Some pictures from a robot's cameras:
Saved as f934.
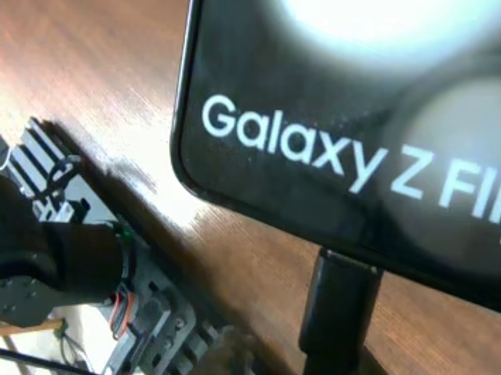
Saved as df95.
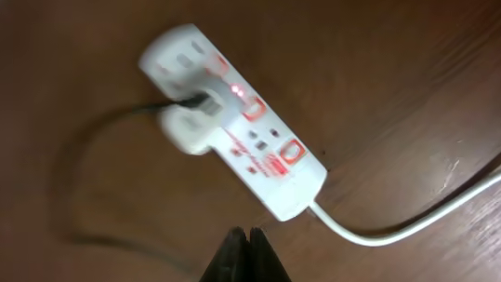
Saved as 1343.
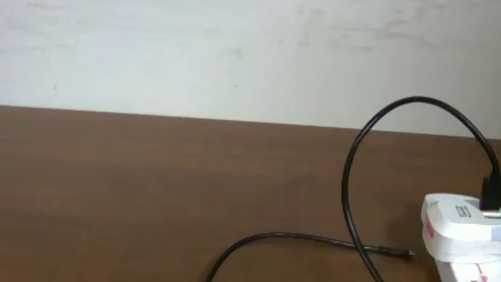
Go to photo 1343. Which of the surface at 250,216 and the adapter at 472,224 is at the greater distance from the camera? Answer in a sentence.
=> Out of the surface at 250,216 and the adapter at 472,224, the one further from the camera is the surface at 250,216.
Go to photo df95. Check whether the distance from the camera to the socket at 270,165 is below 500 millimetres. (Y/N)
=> Y
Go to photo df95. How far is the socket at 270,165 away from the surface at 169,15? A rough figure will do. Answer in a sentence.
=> The estimated distance from the surface at 169,15 to the socket at 270,165 is 190 millimetres.
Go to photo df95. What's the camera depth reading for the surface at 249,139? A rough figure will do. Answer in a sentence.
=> Measured from the camera, the surface at 249,139 is 288 millimetres away.
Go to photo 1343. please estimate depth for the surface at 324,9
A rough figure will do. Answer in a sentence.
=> From the lens, the surface at 324,9 is about 559 millimetres away.
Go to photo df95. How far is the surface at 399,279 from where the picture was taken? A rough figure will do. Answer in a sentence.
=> The estimated depth of the surface at 399,279 from the camera is 309 millimetres.
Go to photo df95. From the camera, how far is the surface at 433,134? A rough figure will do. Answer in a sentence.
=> The surface at 433,134 appears at a camera distance of 295 millimetres.
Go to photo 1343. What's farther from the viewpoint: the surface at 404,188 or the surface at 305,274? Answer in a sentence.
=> For the surface at 404,188 versus the surface at 305,274, the deeper object is the surface at 404,188.
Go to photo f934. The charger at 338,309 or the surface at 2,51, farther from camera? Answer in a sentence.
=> In terms of distance to the camera, between the charger at 338,309 and the surface at 2,51 the larger belongs to the surface at 2,51.
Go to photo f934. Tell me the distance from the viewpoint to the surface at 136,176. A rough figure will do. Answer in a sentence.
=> The depth of the surface at 136,176 is 423 millimetres.
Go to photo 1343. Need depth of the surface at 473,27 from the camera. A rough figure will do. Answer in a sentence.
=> The estimated depth of the surface at 473,27 from the camera is 547 millimetres.
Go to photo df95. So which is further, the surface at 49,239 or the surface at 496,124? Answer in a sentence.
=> Between the surface at 49,239 and the surface at 496,124, the one lying at greater depth is the surface at 49,239.
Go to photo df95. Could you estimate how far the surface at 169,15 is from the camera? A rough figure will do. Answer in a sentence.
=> The distance from the camera to the surface at 169,15 is 316 millimetres.
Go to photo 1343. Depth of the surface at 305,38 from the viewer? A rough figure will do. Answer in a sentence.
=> The surface at 305,38 is at a depth of 578 millimetres.
